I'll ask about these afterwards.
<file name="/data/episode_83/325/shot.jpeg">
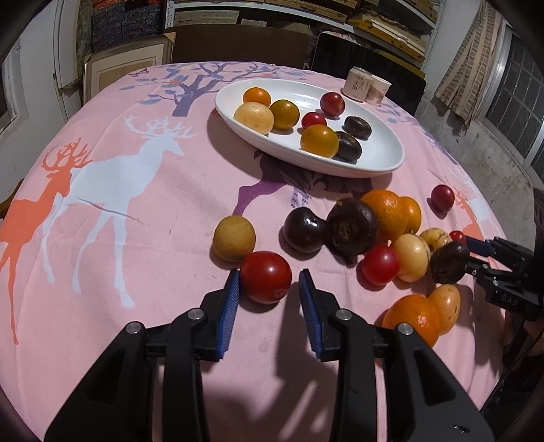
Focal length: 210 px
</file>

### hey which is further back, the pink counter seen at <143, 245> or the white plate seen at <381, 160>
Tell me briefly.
The white plate.

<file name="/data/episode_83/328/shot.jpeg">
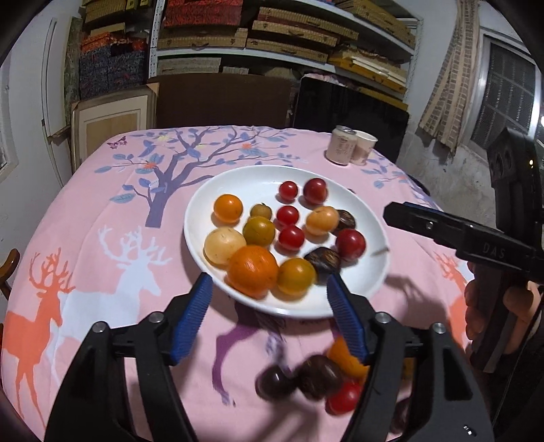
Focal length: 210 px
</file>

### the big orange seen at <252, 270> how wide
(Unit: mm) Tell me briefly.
Just about 45 millimeters.

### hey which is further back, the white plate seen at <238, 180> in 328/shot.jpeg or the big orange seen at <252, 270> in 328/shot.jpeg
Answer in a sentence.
That would be the white plate.

